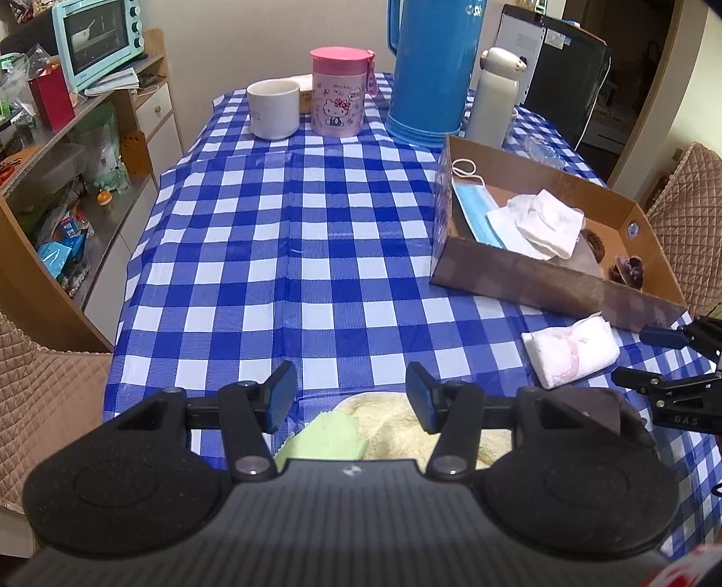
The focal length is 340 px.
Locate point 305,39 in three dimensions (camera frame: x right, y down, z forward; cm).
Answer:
(-16.1, -85.9, 93.4)

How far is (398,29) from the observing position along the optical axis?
428 millimetres

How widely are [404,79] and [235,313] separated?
424 millimetres

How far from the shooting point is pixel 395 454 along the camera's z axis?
0.20 metres

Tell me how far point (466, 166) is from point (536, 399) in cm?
41.6

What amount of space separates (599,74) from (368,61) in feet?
3.05

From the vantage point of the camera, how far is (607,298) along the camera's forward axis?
0.28 meters

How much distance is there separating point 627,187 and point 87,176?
2.74 meters

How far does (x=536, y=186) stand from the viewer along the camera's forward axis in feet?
1.39

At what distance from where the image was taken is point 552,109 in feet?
2.77

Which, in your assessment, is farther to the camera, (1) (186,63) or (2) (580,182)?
(1) (186,63)

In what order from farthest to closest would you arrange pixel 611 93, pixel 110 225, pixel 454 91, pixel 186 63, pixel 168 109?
pixel 611 93, pixel 168 109, pixel 186 63, pixel 110 225, pixel 454 91

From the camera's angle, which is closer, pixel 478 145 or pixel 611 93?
pixel 478 145

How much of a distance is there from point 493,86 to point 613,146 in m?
3.52

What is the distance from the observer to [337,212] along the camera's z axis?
1.263 feet

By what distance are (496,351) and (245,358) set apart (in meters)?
0.22

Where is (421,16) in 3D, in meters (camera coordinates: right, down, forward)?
(0.099, -0.381, 0.356)

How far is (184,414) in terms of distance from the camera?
78 millimetres

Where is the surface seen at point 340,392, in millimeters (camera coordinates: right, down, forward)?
(-8, 83, 255)

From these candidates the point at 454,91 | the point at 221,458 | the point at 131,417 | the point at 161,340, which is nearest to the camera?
the point at 131,417

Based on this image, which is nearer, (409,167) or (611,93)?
(409,167)

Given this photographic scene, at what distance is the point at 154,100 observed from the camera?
2.908 feet

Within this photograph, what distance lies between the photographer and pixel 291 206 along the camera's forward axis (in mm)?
387
